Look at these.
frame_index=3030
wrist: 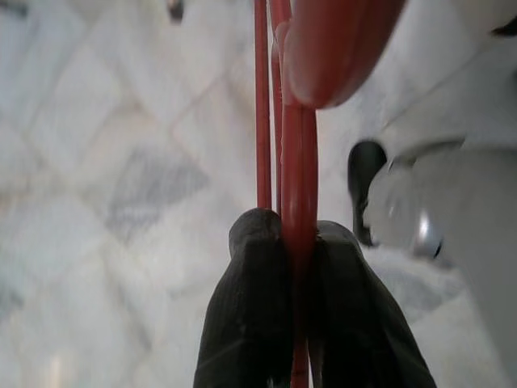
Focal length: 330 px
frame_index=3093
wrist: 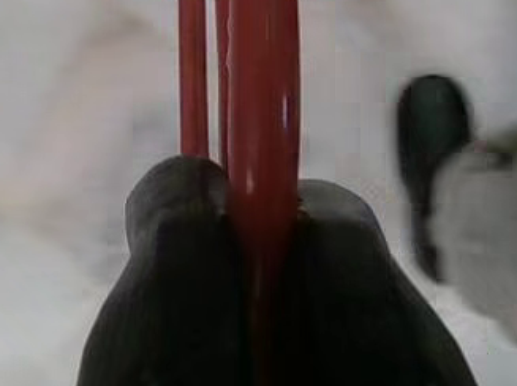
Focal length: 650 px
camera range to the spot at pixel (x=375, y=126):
25.6 inches.
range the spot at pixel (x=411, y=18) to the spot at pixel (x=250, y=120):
23.1 inches.
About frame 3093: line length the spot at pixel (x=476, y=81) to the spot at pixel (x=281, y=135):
23.6 inches.
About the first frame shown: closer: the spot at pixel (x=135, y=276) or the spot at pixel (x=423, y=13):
The spot at pixel (x=423, y=13).
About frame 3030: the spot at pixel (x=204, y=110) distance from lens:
26.0 inches.
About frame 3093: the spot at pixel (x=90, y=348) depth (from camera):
2.7 inches.
